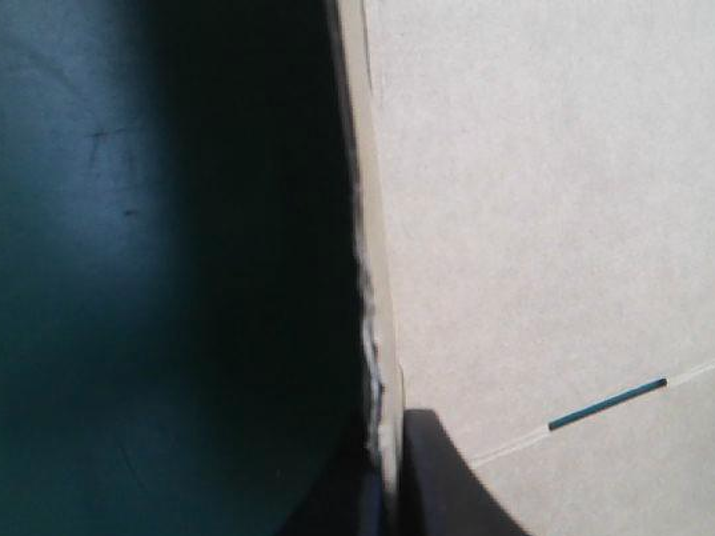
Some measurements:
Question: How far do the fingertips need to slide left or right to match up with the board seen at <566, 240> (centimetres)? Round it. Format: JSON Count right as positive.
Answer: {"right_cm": 6}

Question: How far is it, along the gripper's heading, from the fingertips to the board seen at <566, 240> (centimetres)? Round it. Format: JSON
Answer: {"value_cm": 11}

